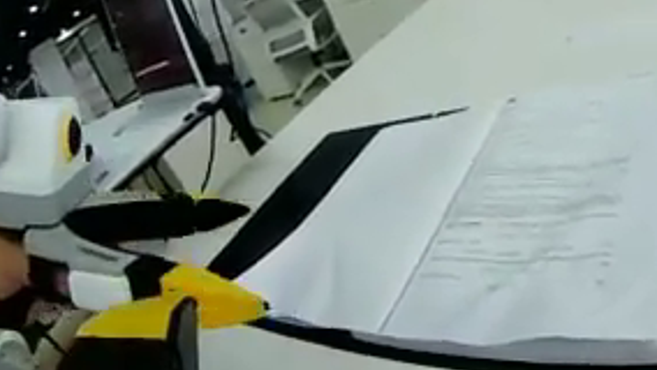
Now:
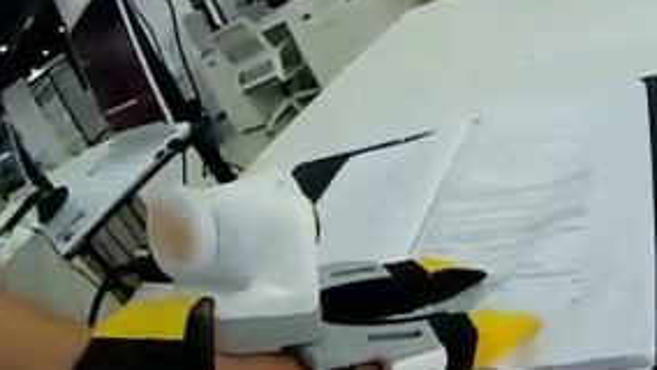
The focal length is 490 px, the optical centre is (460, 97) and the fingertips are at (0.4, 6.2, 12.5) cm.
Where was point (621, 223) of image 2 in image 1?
[653, 211]
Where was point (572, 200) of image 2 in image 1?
[605, 186]
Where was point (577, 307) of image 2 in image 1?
[604, 291]
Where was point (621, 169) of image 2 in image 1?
[655, 158]
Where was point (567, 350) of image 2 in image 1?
[593, 334]
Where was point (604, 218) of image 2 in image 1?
[637, 205]
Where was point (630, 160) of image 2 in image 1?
out of view
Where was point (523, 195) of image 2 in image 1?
[558, 174]
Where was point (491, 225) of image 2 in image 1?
[523, 201]
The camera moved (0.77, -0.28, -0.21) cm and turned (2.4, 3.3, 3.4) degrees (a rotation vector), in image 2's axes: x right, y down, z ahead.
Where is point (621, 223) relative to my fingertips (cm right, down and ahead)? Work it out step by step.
Same point in image 1: (653, 211)
Lens distortion: too large to triangulate
Estimated depth ≈ 30.1 cm
Right of the camera ≈ 10.5 cm
Down from the camera ≈ 8.2 cm
Offset = (right, down, depth) - fingertips = (10.5, 8.2, 30.1) - (0.4, 6.2, 12.5) = (10.1, 2.0, 17.6) cm
Is that point where the fingertips would close? no
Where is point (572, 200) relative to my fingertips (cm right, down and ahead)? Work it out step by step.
Same point in image 1: (605, 186)
Lens distortion: small
Without the rotation = (605, 186) rotated by (-2.4, -3.3, -3.4) degrees = (581, 198)
Disparity in x = 581 - 572 = 9 px, too small to triangulate
Estimated depth ≈ 34.3 cm
Right of the camera ≈ 8.1 cm
Down from the camera ≈ 7.4 cm
Offset = (right, down, depth) - fingertips = (8.1, 7.4, 34.3) - (0.4, 6.2, 12.5) = (7.7, 1.2, 21.8) cm
Is that point where the fingertips would close? no
